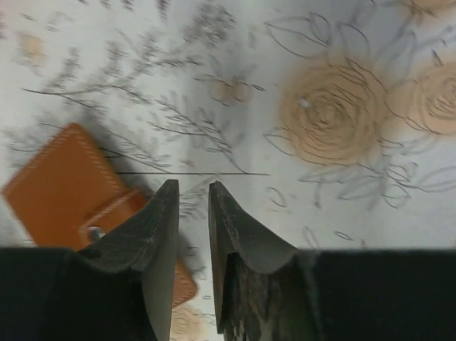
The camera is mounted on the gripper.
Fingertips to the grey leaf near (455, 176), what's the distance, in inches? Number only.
3.9

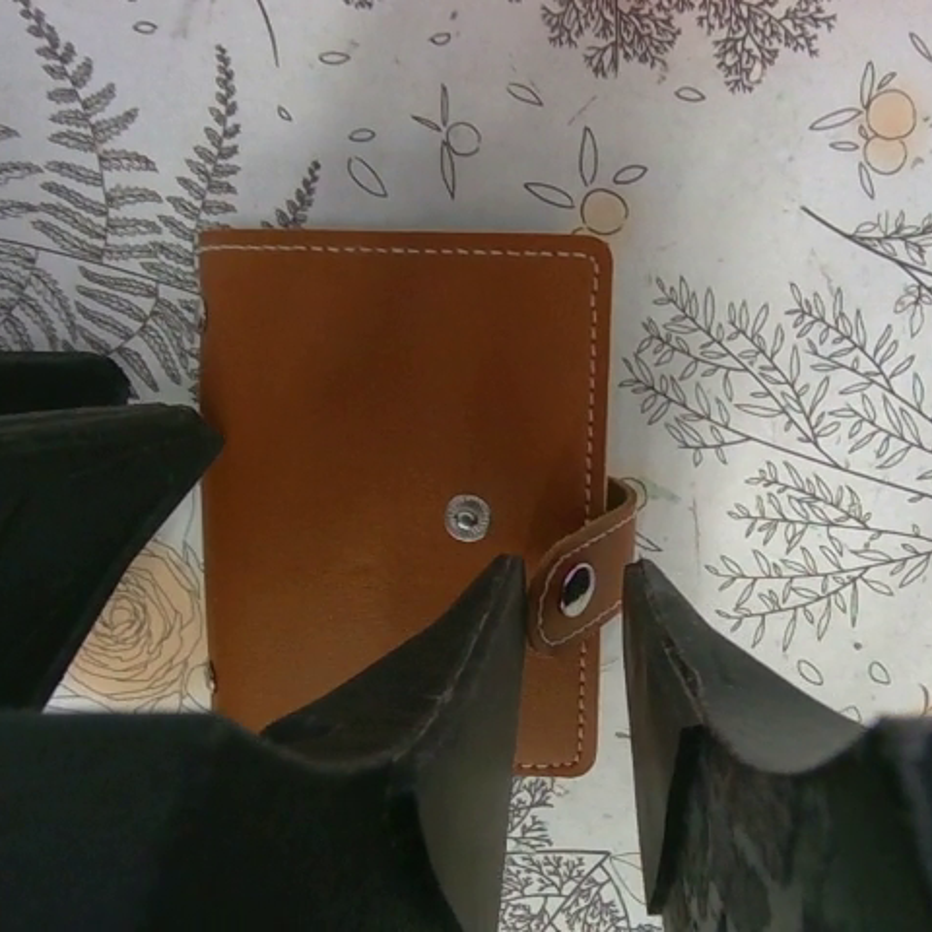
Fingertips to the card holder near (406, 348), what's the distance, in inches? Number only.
2.0

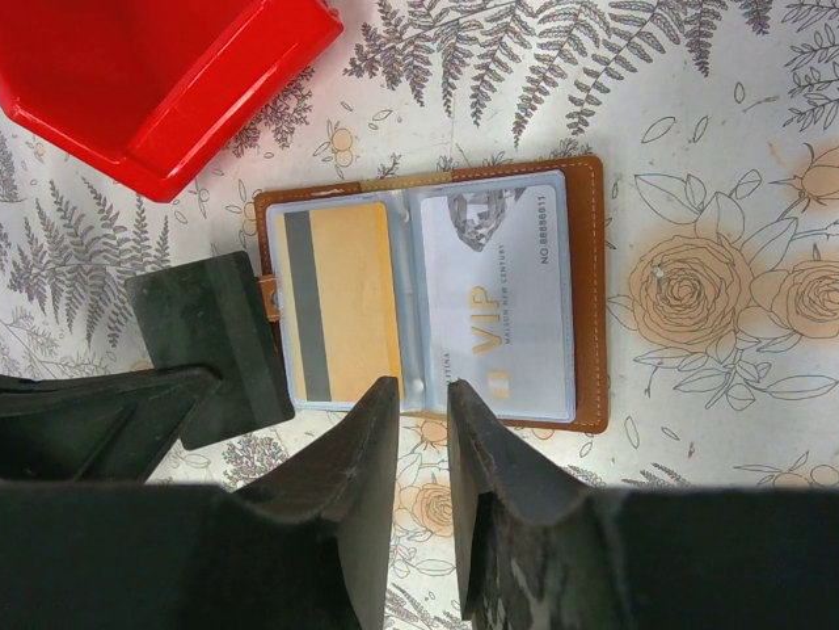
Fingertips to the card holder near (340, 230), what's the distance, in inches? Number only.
4.4

